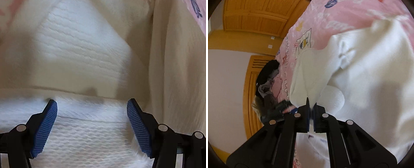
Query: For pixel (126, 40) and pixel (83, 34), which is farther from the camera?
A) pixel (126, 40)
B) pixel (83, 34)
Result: A)
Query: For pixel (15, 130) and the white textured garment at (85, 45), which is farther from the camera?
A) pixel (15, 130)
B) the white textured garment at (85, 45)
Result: B)
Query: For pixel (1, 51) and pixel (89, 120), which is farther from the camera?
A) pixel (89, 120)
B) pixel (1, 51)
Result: A)
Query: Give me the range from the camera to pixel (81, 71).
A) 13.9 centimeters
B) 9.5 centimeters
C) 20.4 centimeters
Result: A)
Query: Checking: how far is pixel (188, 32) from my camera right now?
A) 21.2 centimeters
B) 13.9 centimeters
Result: B)
